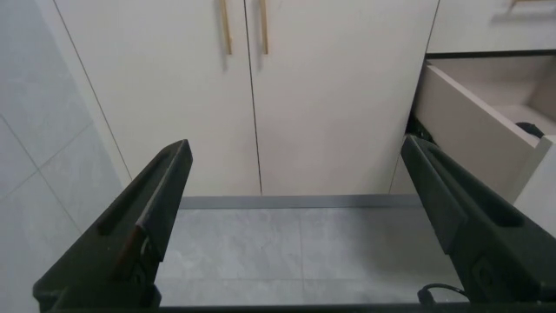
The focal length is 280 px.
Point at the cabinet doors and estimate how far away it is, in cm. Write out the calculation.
Position in the image: (338, 87)
Edges: (254, 97), (412, 97)
Size in pixels = 412 - 254 = 158 px
Physical size ≈ 41.8 cm
Depth = focal length * physical size / size in pixels = 280 * 41.8 / 158 = 74.1 cm
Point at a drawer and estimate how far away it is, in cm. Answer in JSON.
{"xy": [473, 109], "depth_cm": 53.7}
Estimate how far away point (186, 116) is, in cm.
77.2
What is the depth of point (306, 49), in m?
0.667
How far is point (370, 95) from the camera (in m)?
0.737
